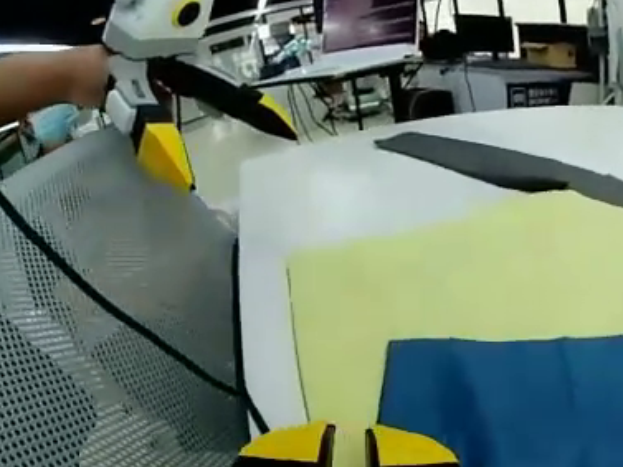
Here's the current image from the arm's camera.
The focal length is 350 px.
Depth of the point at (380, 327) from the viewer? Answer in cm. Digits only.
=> 19.3
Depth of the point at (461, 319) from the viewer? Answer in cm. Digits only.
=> 18.3
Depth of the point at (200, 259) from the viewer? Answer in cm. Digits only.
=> 26.5
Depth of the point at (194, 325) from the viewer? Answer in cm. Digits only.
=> 19.8
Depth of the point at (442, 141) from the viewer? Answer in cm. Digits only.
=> 48.3
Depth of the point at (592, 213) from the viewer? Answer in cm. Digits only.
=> 24.0
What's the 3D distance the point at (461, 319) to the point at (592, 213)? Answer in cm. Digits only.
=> 18.9
